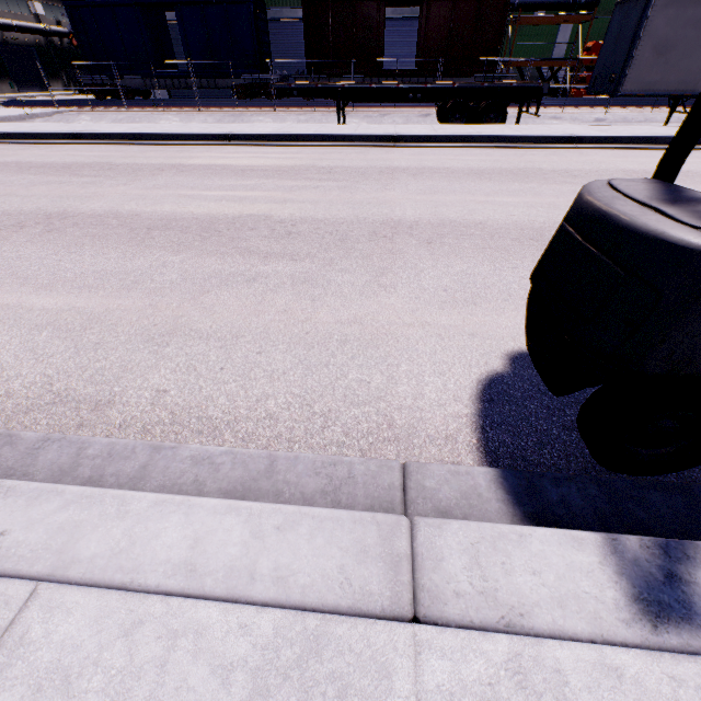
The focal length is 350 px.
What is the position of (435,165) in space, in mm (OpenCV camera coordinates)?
(1933, -4202, 7980)

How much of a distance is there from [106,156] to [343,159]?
6263 millimetres

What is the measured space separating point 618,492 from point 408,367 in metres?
1.30

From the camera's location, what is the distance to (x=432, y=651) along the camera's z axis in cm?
103

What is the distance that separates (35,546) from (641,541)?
7.09 ft

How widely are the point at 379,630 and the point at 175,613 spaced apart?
643 mm

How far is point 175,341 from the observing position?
2711 mm

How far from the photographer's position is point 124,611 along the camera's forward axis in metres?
1.12

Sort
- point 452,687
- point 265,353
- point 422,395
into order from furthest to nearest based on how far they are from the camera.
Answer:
point 265,353 > point 422,395 > point 452,687

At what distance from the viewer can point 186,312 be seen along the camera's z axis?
3039 mm

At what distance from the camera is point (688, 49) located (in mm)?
11594

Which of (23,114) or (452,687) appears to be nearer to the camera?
(452,687)

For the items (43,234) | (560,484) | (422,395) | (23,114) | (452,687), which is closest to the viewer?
(452,687)

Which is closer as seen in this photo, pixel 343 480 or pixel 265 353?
pixel 343 480

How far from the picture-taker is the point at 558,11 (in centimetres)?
3322

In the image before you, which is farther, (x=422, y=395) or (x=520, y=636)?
(x=422, y=395)

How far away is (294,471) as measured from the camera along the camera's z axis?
1.73 meters

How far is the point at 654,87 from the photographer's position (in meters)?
12.3

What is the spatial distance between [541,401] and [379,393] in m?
1.01

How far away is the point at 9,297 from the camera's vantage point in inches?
129

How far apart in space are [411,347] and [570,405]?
1.07 m

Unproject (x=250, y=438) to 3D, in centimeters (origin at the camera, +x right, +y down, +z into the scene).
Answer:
(-56, 50, 197)

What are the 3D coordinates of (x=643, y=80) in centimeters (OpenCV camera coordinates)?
(1019, -939, 1219)
